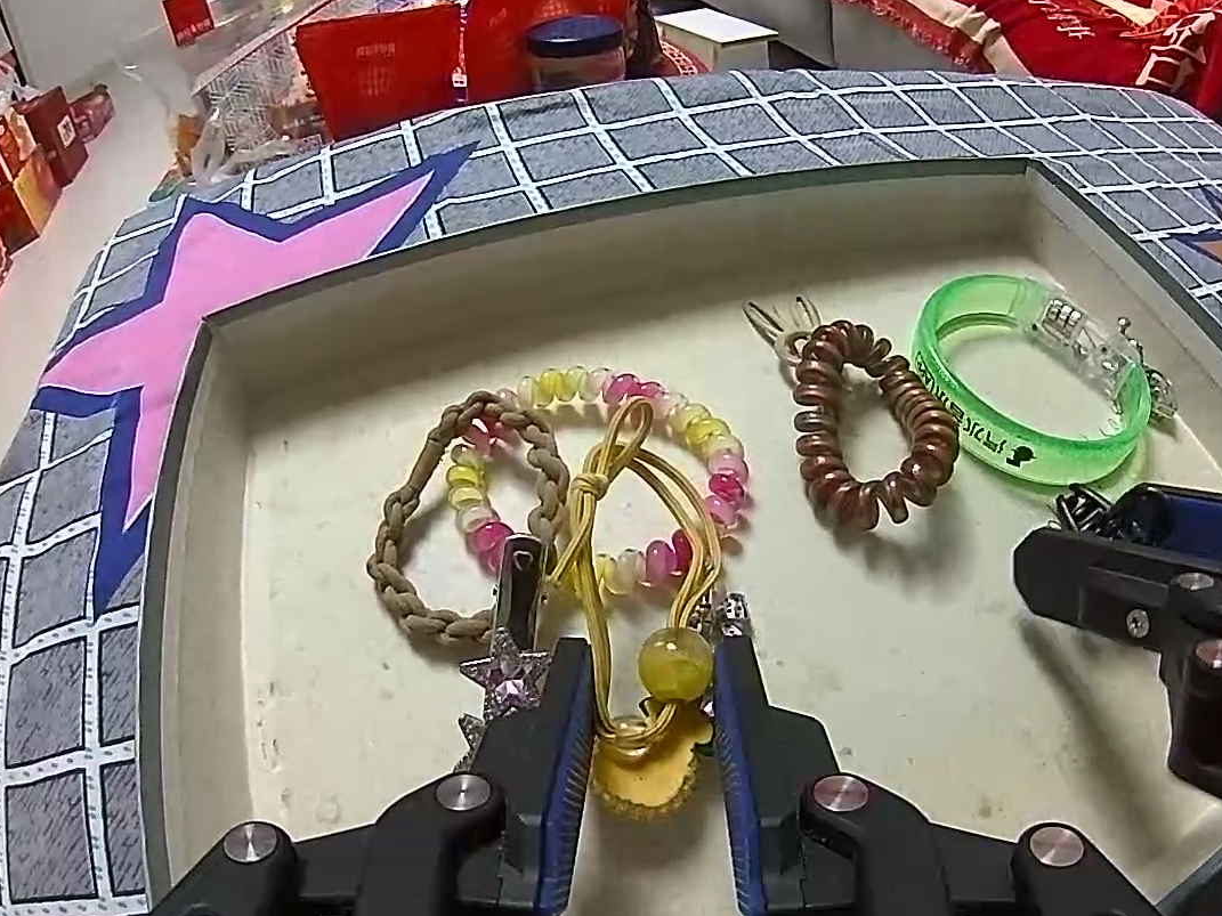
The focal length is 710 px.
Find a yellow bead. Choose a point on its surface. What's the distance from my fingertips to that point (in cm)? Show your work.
Where the fingertips would meet: at (657, 662), depth ≈ 13.1 cm
Yellow bead: at (672, 663), depth ≈ 12.2 cm
Ahead = object depth - fingertip depth = 12.2 - 13.1 = -0.9 cm
Right of the fingertips ≈ 0.3 cm
Down from the fingertips ≈ -0.2 cm
Distance = sqrt(ahead^2 + right^2 + down^2) = sqrt((-0.9)^2 + 0.3^2 + (-0.2)^2) = 1.0 cm
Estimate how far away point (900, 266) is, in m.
0.222
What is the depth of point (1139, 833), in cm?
11.2
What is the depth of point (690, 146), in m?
0.292
